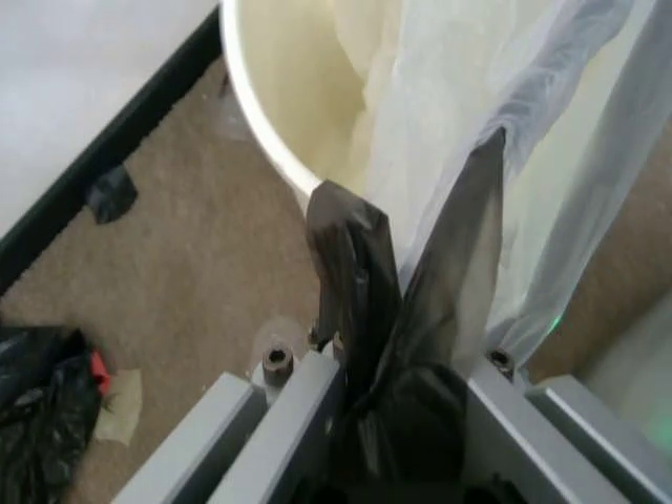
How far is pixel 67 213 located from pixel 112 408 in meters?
0.207

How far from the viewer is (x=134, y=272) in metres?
0.457

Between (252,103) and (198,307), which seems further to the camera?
(198,307)

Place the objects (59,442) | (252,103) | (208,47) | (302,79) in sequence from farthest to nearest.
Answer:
(208,47), (59,442), (302,79), (252,103)

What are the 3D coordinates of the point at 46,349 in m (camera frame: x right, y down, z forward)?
(-0.350, 0.086, 0.422)

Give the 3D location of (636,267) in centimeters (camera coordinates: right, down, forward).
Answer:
(39.7, 1.0, 43.5)

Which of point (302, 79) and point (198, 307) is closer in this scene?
point (302, 79)

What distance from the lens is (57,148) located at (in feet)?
1.343

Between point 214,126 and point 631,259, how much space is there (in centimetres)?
57.8

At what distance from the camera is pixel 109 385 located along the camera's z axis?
432mm

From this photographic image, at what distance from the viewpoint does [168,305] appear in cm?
44.8

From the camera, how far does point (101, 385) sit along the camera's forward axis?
16.54 inches

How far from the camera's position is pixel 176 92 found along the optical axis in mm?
489

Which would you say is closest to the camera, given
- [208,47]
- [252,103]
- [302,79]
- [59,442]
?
[252,103]

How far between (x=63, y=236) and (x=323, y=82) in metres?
0.394

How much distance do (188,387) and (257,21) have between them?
1.096 ft

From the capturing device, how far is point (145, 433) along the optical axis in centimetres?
42.2

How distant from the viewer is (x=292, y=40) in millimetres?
293

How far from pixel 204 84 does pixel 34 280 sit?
1.000 feet

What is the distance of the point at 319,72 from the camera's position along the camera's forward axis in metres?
0.338

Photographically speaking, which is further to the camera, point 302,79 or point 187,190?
point 187,190

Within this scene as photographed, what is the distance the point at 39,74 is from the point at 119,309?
218mm

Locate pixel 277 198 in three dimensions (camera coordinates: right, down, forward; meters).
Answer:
(-0.072, -0.059, 0.468)
